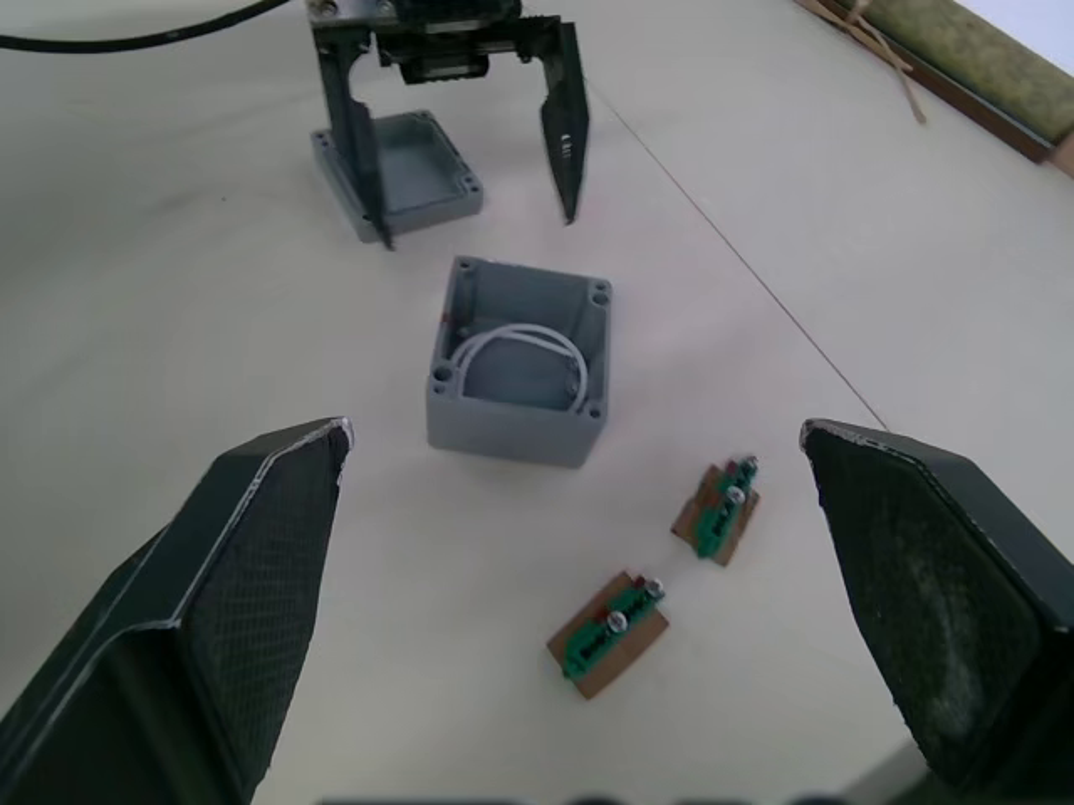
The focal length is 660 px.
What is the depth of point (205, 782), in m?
0.07
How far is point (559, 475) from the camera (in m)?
0.29
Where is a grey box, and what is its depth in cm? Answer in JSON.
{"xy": [512, 411], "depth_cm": 24.5}
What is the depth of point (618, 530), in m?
0.28
